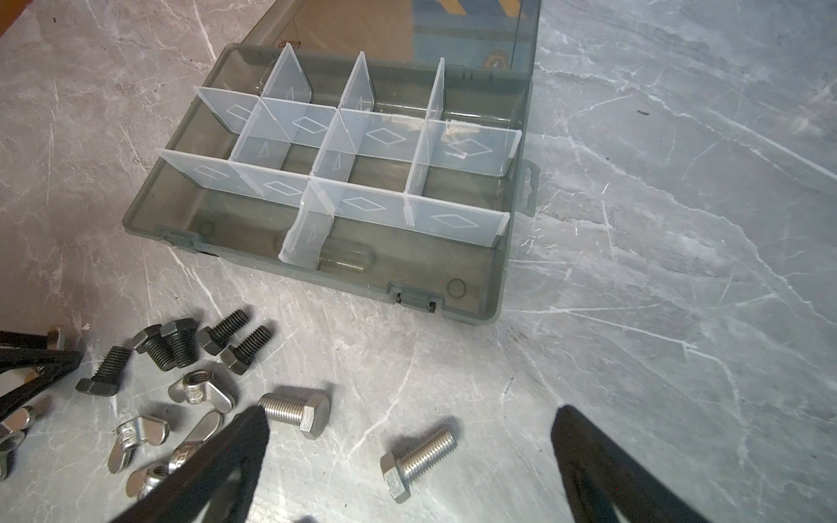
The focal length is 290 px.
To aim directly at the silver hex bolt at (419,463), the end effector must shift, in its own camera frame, down.
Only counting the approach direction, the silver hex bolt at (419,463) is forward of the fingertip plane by five centimetres.
